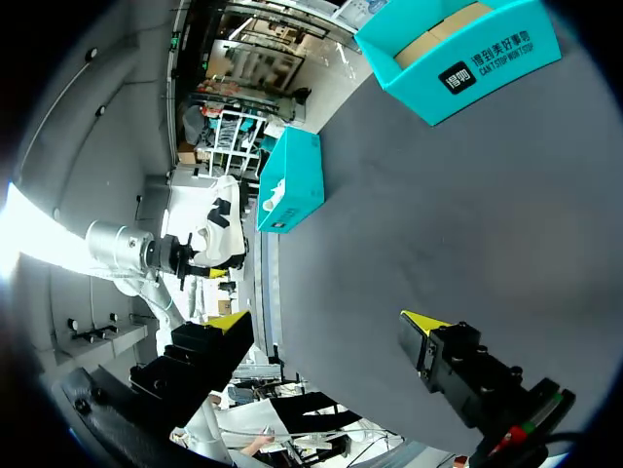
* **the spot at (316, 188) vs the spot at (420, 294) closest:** the spot at (420, 294)
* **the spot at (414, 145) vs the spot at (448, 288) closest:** the spot at (448, 288)
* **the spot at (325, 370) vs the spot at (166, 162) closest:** the spot at (325, 370)
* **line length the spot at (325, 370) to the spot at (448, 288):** 50 cm
